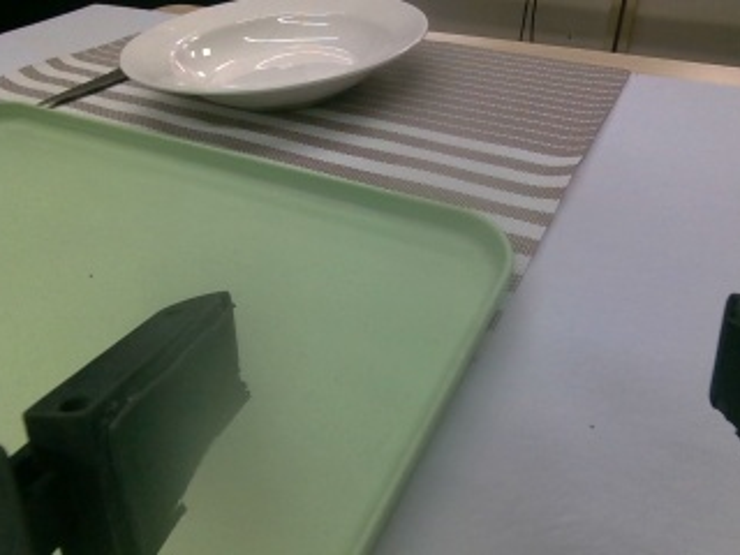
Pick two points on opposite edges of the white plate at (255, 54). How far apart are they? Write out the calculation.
Actual size: about 18.8 cm
Edge pixels: (121, 54), (401, 54)
Size in pixels = 401 - 121 = 280 px
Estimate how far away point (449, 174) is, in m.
0.27
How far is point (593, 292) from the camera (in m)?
0.20
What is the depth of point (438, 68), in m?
0.37
